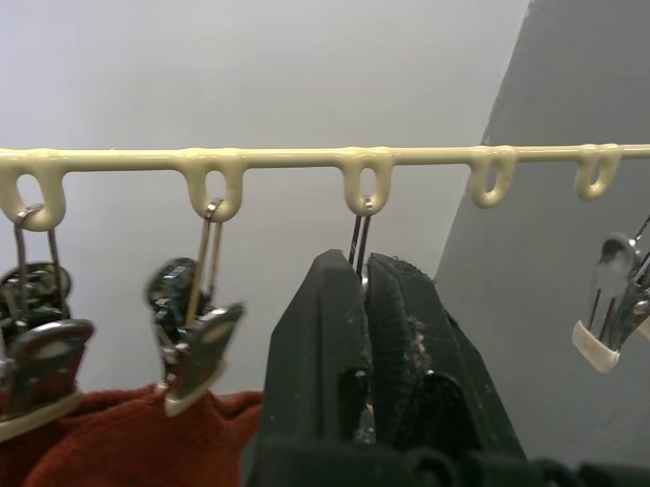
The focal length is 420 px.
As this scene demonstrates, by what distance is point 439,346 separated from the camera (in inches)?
2.68

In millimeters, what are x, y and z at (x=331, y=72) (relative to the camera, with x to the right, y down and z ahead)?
(8, -222, 534)

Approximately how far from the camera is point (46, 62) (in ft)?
1.48

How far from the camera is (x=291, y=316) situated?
0.262ft

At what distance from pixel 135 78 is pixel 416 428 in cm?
52.8

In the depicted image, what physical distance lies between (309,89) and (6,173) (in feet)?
1.58

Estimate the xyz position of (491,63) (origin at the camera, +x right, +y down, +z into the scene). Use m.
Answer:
(0.231, -0.249, 0.563)

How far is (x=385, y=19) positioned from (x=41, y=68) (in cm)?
40.8

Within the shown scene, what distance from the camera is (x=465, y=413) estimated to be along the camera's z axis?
0.06 metres

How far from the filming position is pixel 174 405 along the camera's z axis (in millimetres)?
153

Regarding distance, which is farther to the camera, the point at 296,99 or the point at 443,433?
the point at 296,99

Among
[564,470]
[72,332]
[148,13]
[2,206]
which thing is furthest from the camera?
[148,13]

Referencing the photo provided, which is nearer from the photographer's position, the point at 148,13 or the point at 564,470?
the point at 564,470

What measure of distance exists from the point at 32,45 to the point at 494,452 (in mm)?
569

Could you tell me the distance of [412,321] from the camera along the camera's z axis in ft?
0.23

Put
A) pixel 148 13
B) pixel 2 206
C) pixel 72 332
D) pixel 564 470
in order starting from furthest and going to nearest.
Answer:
pixel 148 13
pixel 72 332
pixel 2 206
pixel 564 470

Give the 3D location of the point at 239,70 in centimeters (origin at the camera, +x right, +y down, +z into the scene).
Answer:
(-10.6, -21.4, 50.7)

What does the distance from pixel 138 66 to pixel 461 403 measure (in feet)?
1.74

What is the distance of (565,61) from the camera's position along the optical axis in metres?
0.48

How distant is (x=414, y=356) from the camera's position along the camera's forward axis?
66mm

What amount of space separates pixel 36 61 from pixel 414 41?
0.45m

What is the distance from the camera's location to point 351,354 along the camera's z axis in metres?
0.07

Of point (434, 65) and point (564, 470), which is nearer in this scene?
point (564, 470)
